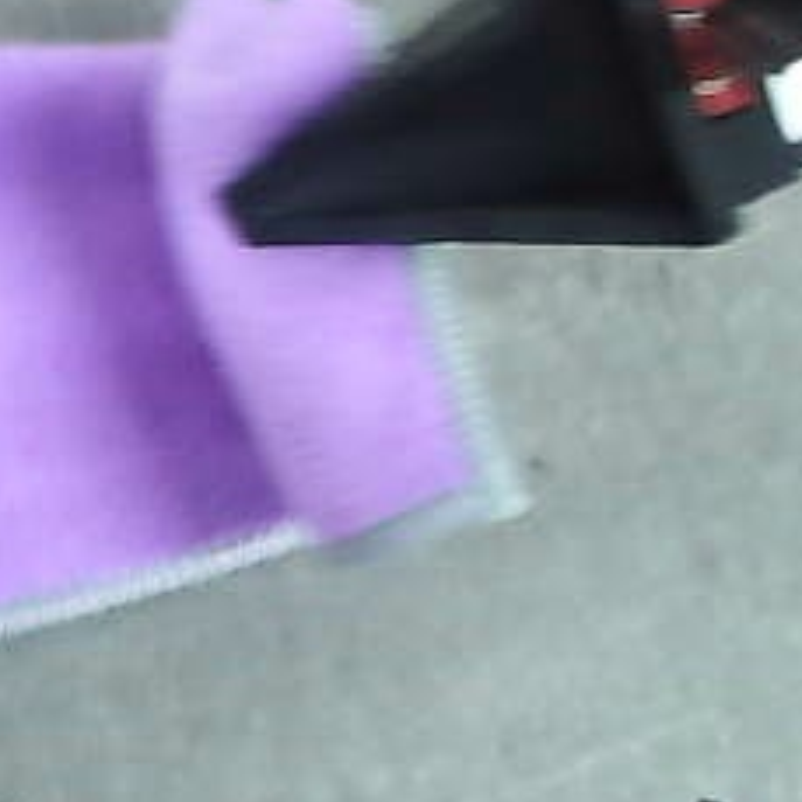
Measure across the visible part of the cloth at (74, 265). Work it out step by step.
Physical size ≈ 11.5 cm
Endpoints: (20, 48), (157, 591)
Size in the image = √((157 - 20)² + (591 - 48)²) = 560 px
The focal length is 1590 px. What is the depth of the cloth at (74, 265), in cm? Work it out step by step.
Depth = focal length × physical size / size in the image = 1590 × 11.5 / 560 = 32.7 cm
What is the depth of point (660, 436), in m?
0.403
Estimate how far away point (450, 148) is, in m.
0.265
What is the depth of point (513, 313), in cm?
39.3
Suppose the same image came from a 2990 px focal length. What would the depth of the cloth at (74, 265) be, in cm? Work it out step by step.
Depth = focal length × physical size / size in the image = 2990 × 11.5 / 560 = 61.4 cm
